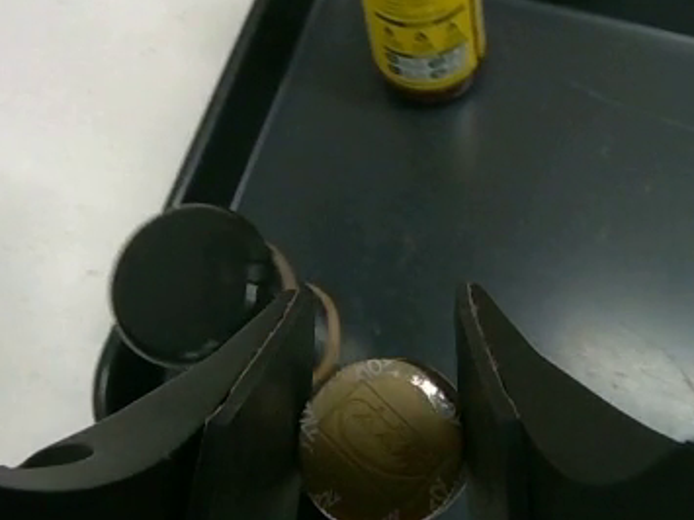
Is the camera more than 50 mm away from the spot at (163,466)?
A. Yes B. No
A
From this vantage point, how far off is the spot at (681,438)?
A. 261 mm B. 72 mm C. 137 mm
A
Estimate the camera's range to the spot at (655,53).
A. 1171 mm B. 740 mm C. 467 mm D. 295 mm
D
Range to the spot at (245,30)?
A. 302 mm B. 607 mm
A
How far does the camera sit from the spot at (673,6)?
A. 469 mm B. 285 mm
B
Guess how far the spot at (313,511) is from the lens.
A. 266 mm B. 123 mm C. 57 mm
A
